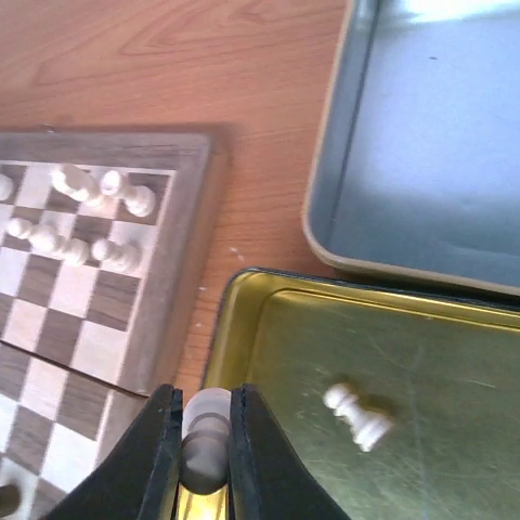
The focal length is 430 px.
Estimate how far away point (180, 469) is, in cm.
8.0
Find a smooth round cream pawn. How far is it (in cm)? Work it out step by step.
Pixel: (140, 199)
Edges: (104, 177), (154, 210)
Span in pixels = sqrt((154 - 104)^2 + (210 - 177)^2) = 60 px
Actual span ≈ 3.4 cm
Distance from the camera = focal length * actual span / span in pixels = 430 * 3.4 / 60 = 24.4 cm
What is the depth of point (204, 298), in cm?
23.8
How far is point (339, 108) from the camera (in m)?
0.185
